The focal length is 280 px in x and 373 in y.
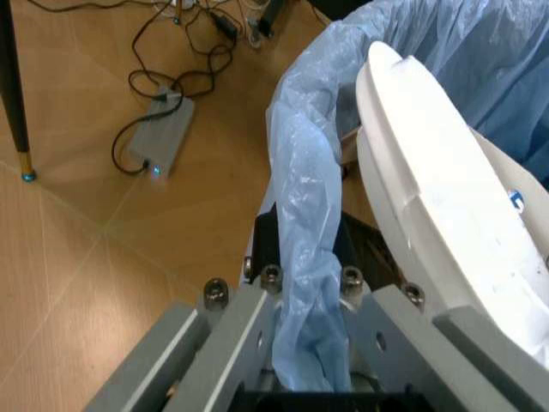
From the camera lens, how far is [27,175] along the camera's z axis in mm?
764

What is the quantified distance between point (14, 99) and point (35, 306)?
1.207 feet

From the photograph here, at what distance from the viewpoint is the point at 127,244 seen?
2.666 feet

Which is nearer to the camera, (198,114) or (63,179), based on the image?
(63,179)

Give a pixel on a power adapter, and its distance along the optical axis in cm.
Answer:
(163, 133), 95.2 cm

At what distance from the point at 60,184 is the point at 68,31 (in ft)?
1.62

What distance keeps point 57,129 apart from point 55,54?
0.806 feet

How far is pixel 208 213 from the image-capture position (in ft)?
3.10

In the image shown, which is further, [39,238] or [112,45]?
[112,45]

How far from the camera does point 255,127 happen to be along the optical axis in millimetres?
1168

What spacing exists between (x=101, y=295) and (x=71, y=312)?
0.228ft

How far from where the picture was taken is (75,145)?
864 mm

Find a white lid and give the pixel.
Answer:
[446, 214]

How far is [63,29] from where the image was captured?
1.00 m

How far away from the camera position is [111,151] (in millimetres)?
898

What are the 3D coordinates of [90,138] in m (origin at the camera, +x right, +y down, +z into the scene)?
(-0.586, -0.163, 0.889)

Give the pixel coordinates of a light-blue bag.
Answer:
(300,223)

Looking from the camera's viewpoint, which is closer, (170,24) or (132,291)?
(132,291)

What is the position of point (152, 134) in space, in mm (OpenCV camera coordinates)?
(-406, -182, 933)

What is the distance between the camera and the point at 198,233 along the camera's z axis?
2.972 feet
